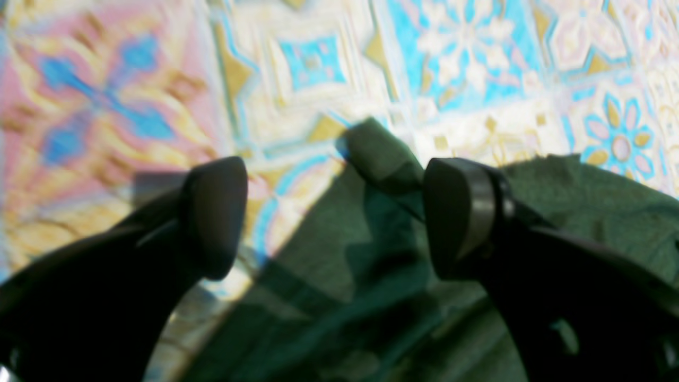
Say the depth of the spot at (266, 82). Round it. 13 cm or so.
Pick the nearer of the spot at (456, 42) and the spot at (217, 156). The spot at (217, 156) is nearer the lens.
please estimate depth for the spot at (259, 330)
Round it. The spot at (259, 330) sits about 12 cm away.
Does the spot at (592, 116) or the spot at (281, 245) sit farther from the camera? The spot at (592, 116) is the farther one.
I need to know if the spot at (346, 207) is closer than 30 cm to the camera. Yes
